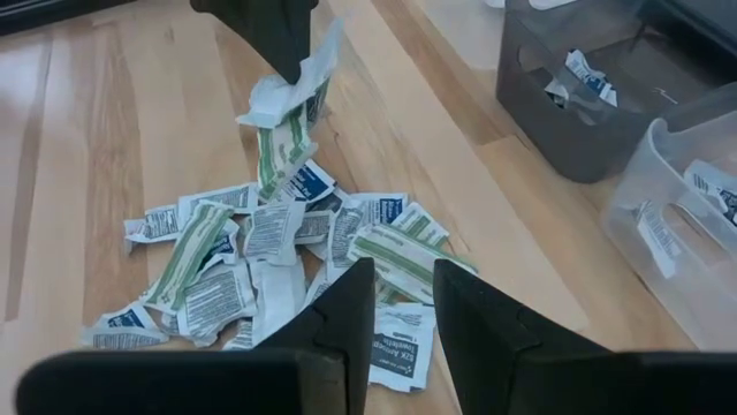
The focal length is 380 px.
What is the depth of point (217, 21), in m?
0.419
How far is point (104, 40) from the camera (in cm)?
41.6
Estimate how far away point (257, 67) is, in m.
0.372
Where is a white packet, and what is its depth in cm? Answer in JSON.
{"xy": [405, 318], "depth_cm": 22.8}
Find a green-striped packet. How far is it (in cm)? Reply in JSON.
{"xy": [165, 294], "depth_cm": 24.7}
